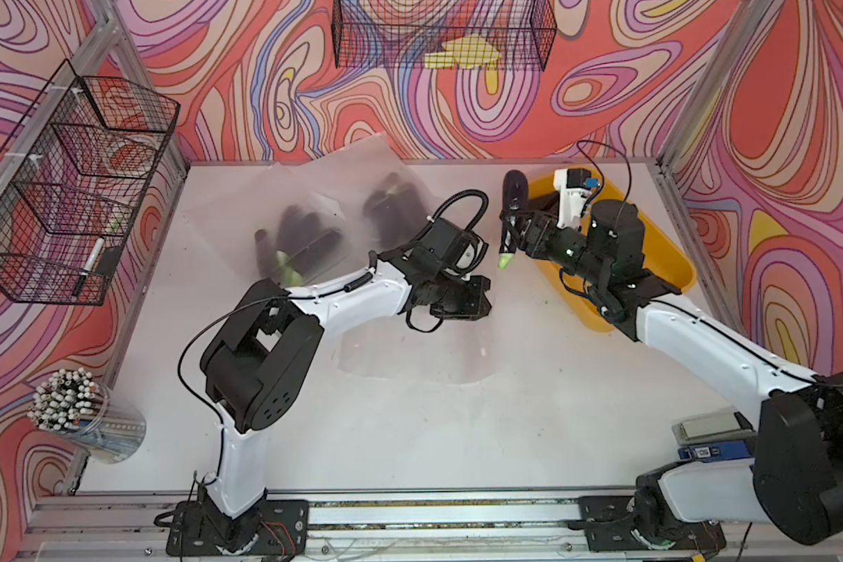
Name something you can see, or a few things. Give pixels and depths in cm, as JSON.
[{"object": "yellow item in basket", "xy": [466, 51], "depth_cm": 92.7}, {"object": "clear cup of sticks", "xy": [74, 403], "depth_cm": 69.3}]
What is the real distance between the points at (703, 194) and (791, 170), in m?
0.26
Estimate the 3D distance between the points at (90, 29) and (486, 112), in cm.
80.0
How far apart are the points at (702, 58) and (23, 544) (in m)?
1.46
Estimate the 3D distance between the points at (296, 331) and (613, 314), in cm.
38.9
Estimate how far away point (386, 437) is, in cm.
83.8
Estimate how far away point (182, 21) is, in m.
0.99
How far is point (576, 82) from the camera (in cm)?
111.0
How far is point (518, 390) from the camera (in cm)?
88.5
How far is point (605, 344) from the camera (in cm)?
93.6
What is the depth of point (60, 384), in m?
0.70
